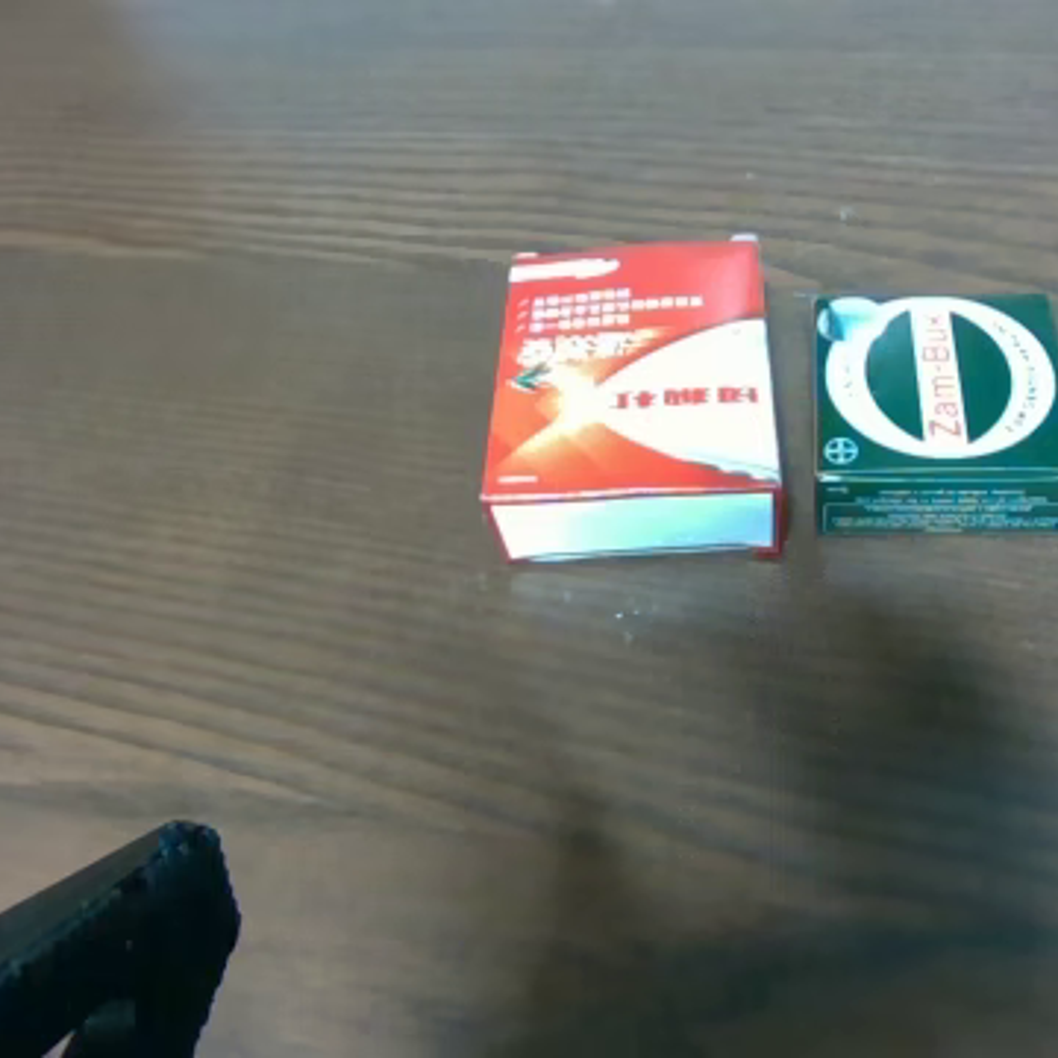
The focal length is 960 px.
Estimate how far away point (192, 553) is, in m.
0.26
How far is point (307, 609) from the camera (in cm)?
24.7
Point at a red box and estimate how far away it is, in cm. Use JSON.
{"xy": [636, 468], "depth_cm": 22.6}
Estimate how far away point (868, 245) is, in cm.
30.6
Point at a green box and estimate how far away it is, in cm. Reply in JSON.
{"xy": [950, 436], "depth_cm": 22.6}
